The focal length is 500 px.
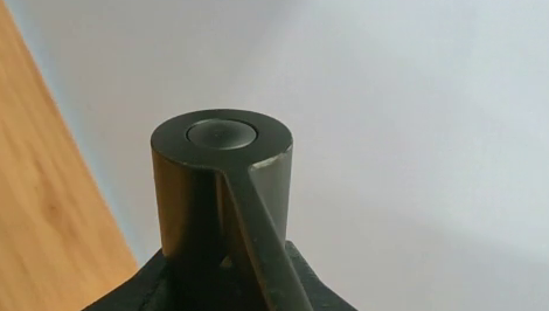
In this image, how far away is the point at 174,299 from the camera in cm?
10.8

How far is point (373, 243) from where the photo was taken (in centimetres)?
73.0

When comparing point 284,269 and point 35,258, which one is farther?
point 35,258

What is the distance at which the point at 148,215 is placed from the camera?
73.8cm

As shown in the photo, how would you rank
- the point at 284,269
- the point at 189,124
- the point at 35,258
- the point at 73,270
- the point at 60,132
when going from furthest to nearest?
the point at 60,132 > the point at 73,270 > the point at 35,258 > the point at 189,124 > the point at 284,269

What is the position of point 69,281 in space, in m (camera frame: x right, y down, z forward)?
(-0.224, 0.137, 0.532)

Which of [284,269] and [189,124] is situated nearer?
[284,269]

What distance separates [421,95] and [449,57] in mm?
64

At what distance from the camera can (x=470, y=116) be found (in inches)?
28.54

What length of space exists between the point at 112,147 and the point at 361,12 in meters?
0.410

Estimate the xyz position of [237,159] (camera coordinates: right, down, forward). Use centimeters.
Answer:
(-0.7, 0.1, 9.9)

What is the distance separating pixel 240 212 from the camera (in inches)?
3.44

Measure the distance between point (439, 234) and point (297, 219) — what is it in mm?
206

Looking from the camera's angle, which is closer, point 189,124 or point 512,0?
point 189,124

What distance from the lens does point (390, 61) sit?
728 millimetres

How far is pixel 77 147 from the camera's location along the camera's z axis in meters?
0.723

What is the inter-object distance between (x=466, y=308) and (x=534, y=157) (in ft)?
0.771

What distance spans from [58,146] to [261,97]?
0.947 ft

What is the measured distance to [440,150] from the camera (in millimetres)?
727

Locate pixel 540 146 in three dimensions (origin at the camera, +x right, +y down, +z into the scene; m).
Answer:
(0.373, -0.012, 0.722)

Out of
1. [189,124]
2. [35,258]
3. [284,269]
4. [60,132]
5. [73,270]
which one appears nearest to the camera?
[284,269]

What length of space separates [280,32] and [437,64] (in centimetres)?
22.6

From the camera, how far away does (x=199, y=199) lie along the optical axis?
0.324 feet
